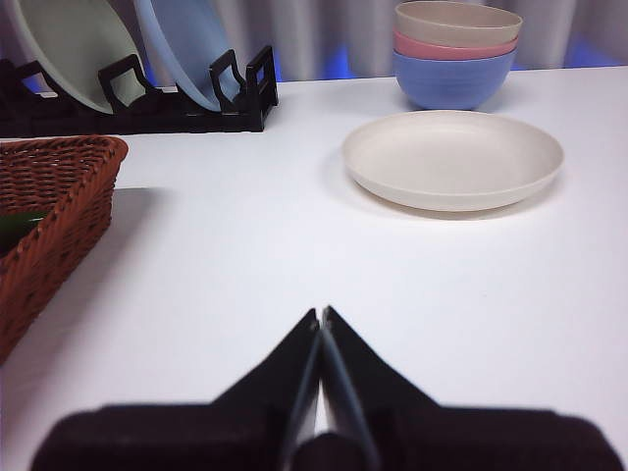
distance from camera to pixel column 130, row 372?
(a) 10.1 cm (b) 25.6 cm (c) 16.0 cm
b
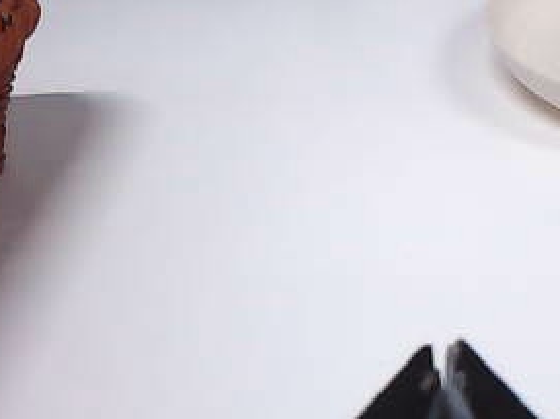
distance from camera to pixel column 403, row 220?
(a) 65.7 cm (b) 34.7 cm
b
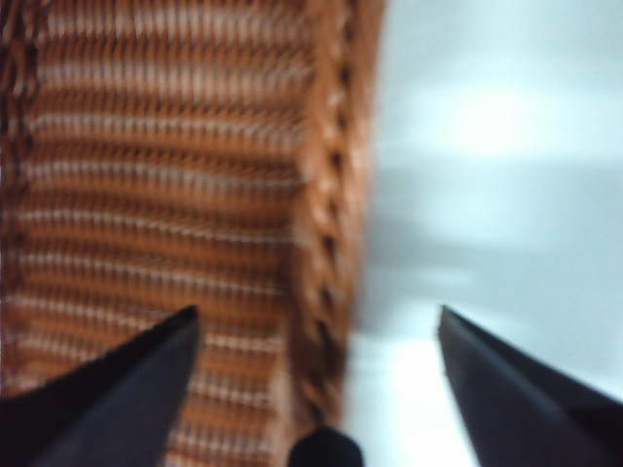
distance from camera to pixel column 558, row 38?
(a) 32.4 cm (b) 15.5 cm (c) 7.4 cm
b
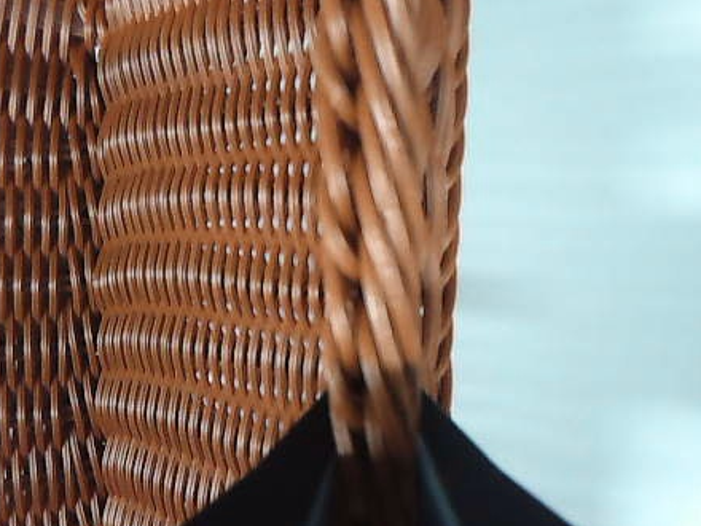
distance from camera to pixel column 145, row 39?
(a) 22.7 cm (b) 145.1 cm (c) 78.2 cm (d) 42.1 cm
a
